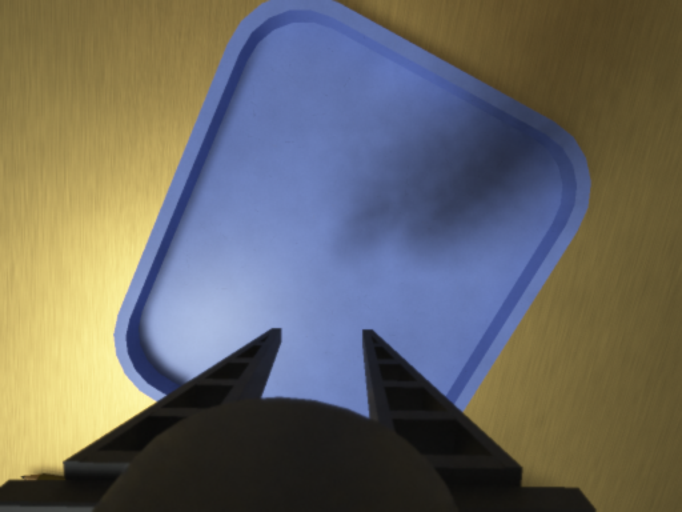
> What's the straight distance from the tray seen at (349, 214) over to the point at (36, 476)? No need to be exact.
29 cm.
> Say the depth of the tray seen at (349, 214). No need to be exact.
22 cm.
> Tell me the distance between the point at (596, 459) and the point at (155, 315). No need to be exact.
32 cm.
> How far does the point at (600, 339) sit from the point at (438, 231)? No need to be exact.
13 cm.
> Distance of the point at (36, 476) from the lens? No need to be exact.
25 cm.
> the depth at the point at (438, 231)? No need to be exact.
22 cm.
